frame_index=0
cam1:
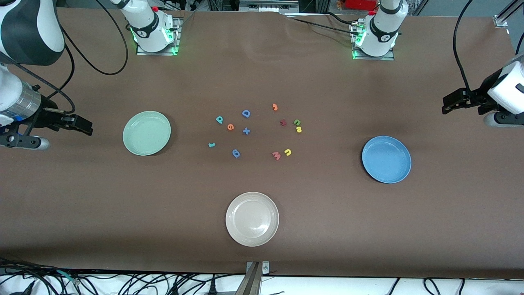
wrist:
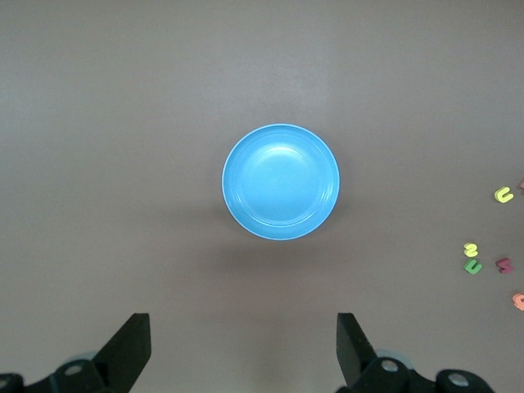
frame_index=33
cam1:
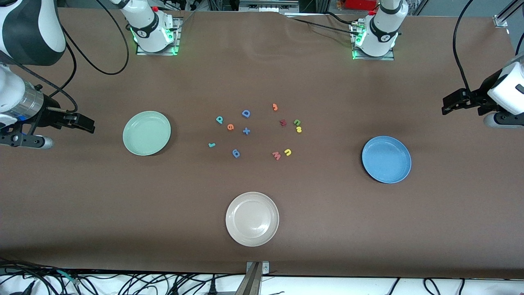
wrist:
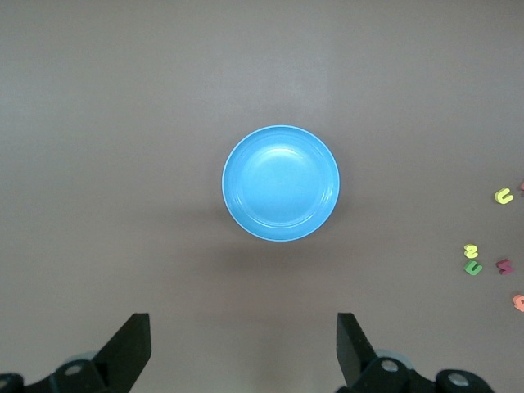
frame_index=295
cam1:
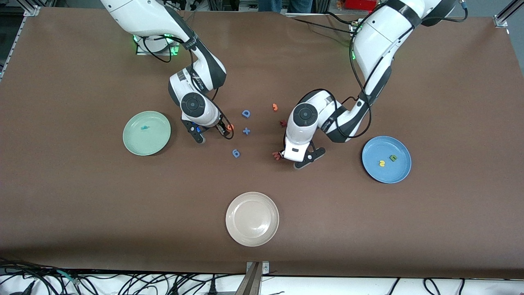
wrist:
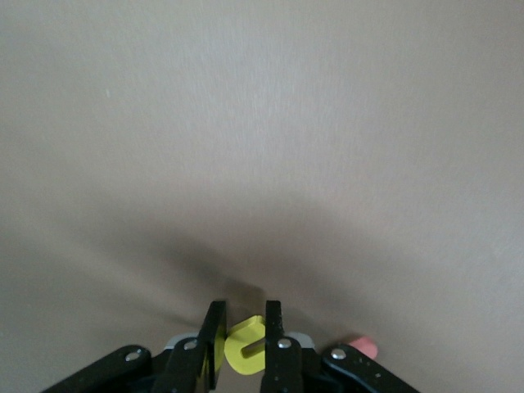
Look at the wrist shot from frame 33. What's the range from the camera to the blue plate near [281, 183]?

It's 550 millimetres away.

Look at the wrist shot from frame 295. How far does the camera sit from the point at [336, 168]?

Close to 159 millimetres.

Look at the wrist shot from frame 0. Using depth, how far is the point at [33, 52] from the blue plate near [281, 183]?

Roughly 466 millimetres.

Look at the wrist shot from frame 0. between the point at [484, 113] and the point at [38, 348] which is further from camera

It would be the point at [38, 348].

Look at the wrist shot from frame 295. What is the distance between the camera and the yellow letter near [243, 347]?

Close to 153 millimetres.

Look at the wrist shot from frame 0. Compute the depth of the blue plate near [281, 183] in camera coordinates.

About 550 millimetres from the camera.

